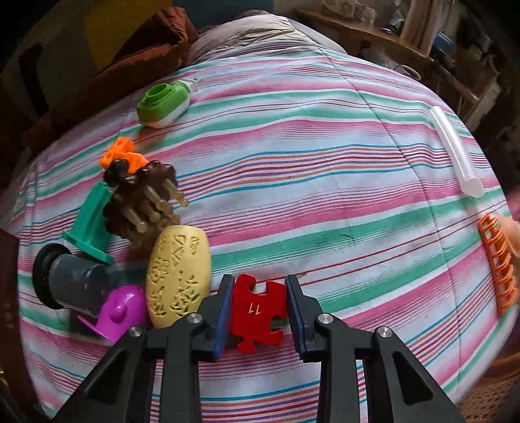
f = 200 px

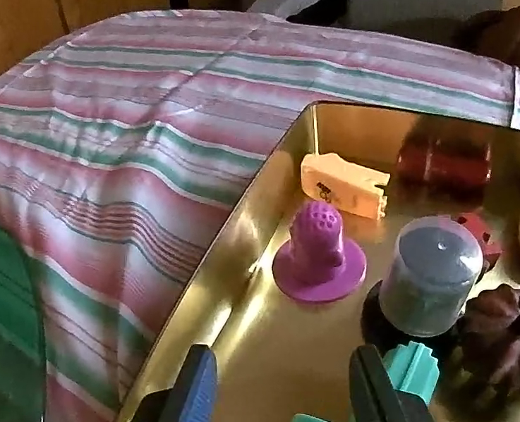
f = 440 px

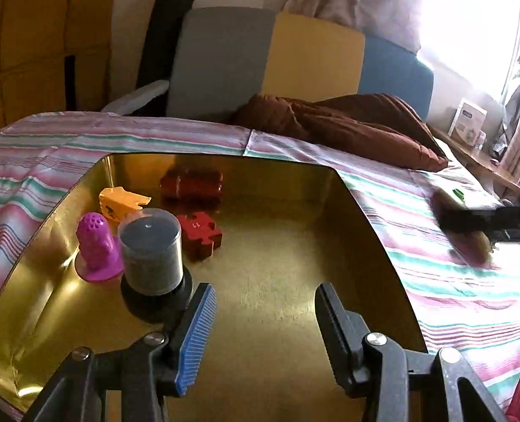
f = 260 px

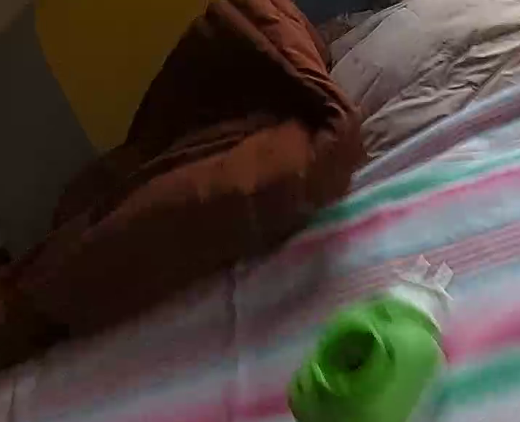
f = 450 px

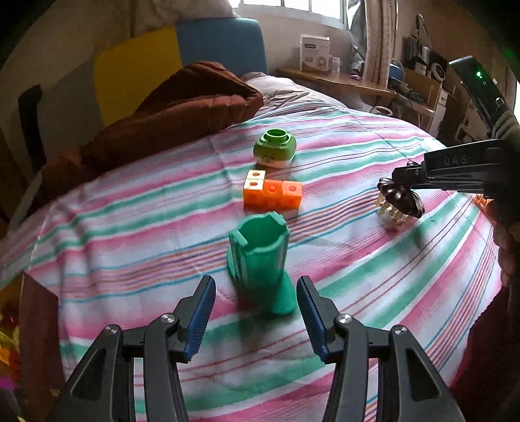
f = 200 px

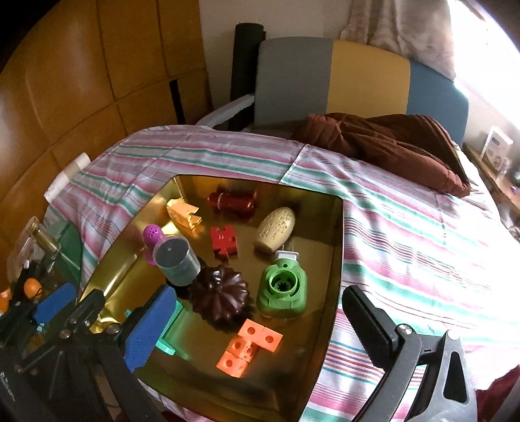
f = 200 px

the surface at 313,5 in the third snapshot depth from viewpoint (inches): 34.5
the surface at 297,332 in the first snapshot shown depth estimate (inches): 3.1
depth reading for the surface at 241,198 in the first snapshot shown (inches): 6.0
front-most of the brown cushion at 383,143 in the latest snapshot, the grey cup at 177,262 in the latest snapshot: grey cup
